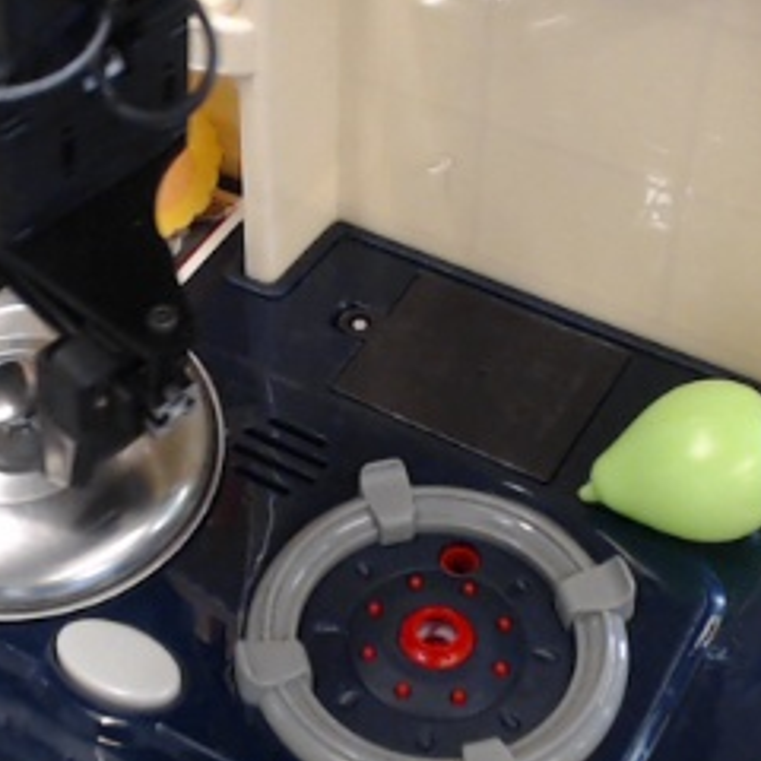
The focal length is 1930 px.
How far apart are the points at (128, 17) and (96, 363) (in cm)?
6.6
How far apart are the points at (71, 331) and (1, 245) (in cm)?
2.3
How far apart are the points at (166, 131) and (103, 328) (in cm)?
4.0
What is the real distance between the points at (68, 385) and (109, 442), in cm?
4.2
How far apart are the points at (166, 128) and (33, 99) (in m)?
0.049
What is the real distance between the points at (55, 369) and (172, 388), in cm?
2.2
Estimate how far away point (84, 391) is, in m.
0.363
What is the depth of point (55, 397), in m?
0.373
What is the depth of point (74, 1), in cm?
32.0
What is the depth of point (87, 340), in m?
0.365
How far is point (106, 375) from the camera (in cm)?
36.4
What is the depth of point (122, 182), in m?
0.370
